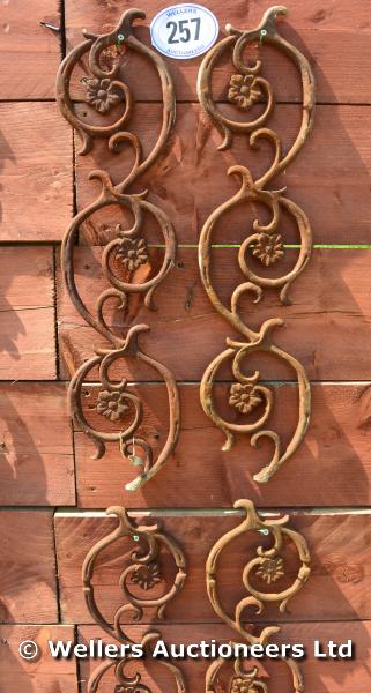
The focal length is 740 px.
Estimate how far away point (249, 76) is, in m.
0.753
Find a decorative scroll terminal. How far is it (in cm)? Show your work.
Pixel: (119, 245)
Endpoints: (123, 16), (130, 487)
Apparent span = √((130 - 123)² + (487 - 16)²) = 471 px
Actual span ≈ 49.0 cm
Depth = focal length · actual span / apparent span = 740 · 49.0 / 471 = 77.0 cm
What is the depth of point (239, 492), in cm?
81.1
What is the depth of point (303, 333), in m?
0.794
